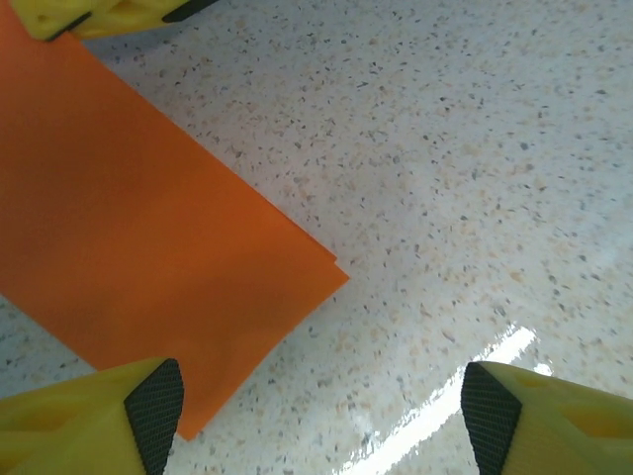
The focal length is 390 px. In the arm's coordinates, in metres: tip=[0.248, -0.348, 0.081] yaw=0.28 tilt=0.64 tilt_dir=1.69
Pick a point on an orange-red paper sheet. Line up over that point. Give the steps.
Orange-red paper sheet: at (141, 251)
Where the gripper would land: (303, 344)
Error right in the image ≈ -0.064 m
Error up in the image ≈ 0.037 m
Image right, in the arm's axes = (cos(yaw), sin(yaw)) = (cos(0.28), sin(0.28)) = (0.961, 0.276)
Image up, in the arm's axes = (-sin(yaw), cos(yaw)) = (-0.276, 0.961)
Move = error right · image right + error up · image up = -0.064 · (0.961, 0.276) + 0.037 · (-0.276, 0.961) = (-0.072, 0.018) m
Target = tip + move = (0.248, -0.348) + (-0.072, 0.018) = (0.176, -0.330) m
Distance to move = √((-0.072)² + 0.018²) = 0.074 m
Lined up before the move (within 0.02 m)? 0.074 ≥ 0.02, so no
